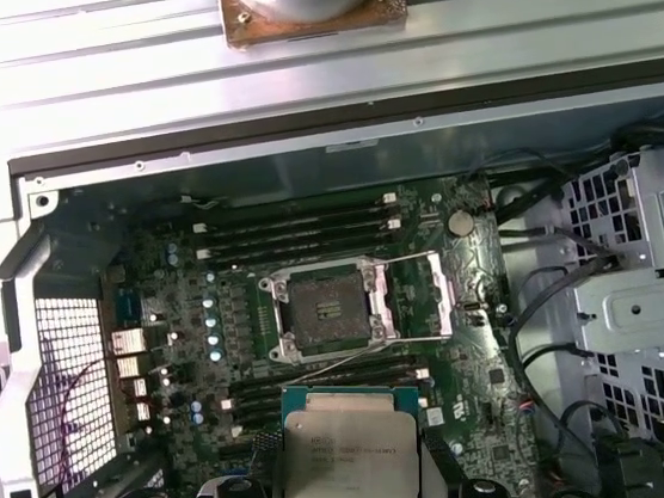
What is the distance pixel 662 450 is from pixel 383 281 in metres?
0.209

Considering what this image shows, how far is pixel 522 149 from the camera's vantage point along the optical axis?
34.3 cm

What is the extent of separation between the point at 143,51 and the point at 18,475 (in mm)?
343

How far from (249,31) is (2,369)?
33.0cm

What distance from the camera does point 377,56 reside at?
41.4 centimetres

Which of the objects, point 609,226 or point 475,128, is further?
point 609,226

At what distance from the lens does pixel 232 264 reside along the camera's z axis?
0.372 meters

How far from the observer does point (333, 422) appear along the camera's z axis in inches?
5.96

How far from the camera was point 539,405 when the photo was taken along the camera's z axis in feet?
1.168

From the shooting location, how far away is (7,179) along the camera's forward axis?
226mm

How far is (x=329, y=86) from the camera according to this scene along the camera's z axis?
41.1cm

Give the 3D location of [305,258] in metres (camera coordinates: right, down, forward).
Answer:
(-0.021, 0.008, 0.373)

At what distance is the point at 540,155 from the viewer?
356mm

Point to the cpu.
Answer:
[349,461]

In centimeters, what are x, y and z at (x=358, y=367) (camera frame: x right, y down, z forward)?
(2.1, 9.1, 36.1)

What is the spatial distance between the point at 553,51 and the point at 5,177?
0.418 m

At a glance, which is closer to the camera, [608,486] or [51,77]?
[608,486]

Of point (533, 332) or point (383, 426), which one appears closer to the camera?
point (383, 426)
